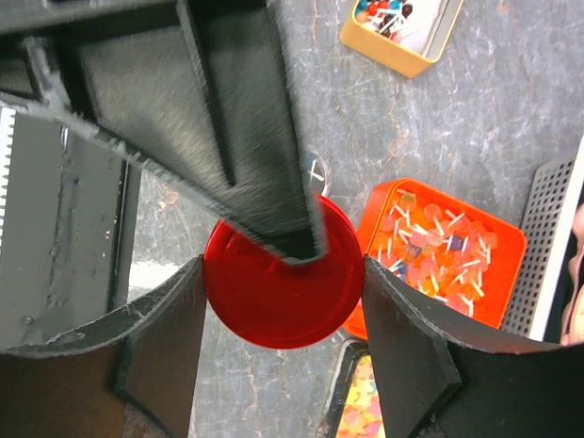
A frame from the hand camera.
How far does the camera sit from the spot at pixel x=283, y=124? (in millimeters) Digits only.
106
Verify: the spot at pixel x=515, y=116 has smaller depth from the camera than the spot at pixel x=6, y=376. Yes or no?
no
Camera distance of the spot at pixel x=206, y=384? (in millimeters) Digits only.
428
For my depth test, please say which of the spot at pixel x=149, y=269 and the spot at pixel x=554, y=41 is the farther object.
spot at pixel x=554, y=41
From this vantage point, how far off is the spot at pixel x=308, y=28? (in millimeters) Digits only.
449
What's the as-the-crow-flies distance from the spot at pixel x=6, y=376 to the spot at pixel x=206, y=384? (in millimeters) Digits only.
426
